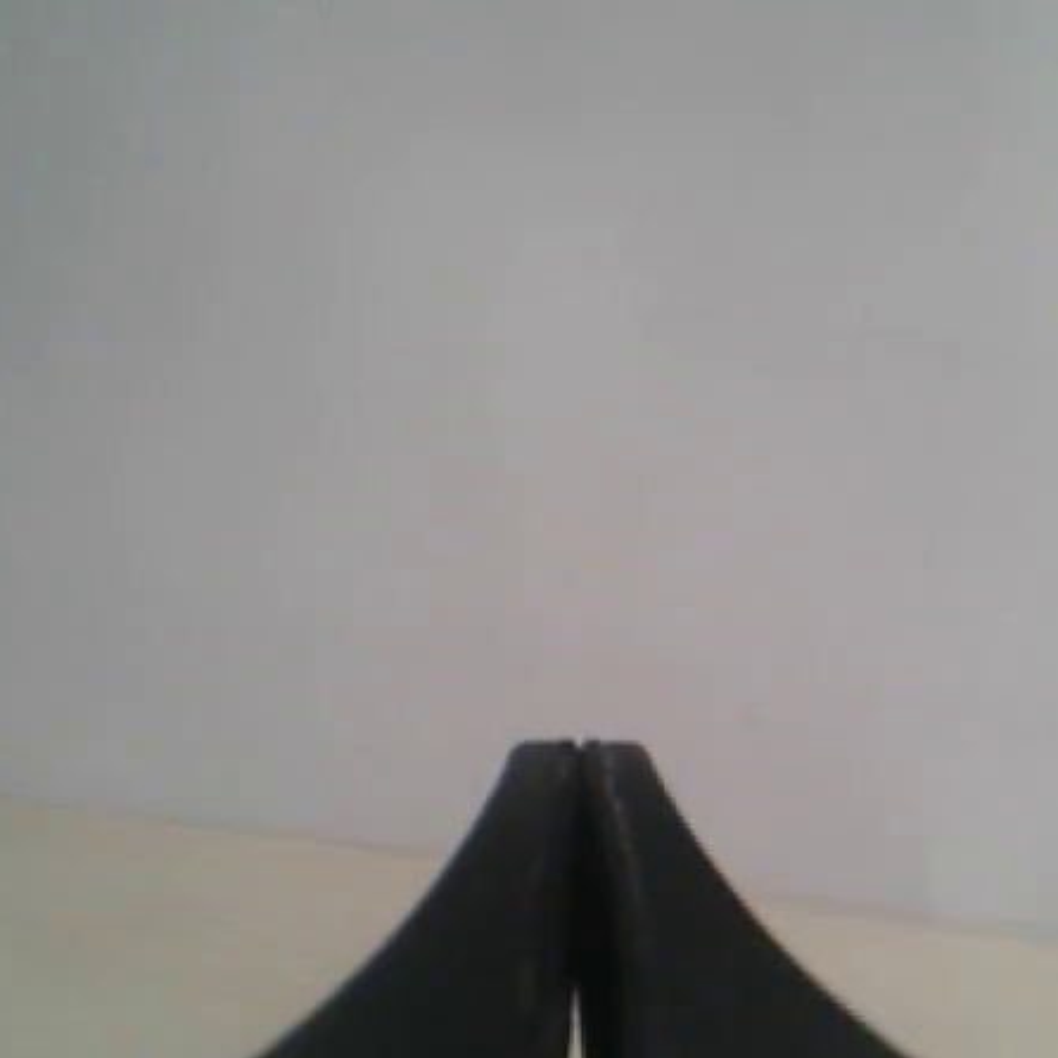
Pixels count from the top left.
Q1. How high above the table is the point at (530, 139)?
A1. 41.4cm

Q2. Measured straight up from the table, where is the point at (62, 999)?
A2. 0.0cm

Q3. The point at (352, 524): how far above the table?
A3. 20.1cm

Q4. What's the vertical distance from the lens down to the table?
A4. 43.1cm

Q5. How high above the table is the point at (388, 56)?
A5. 44.0cm

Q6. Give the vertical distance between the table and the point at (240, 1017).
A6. 0.0cm

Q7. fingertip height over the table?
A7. 36.3cm

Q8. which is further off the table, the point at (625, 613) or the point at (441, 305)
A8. the point at (441, 305)

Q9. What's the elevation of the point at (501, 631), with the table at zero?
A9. 14.9cm

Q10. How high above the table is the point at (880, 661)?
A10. 16.4cm

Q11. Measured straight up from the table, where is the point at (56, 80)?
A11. 40.6cm

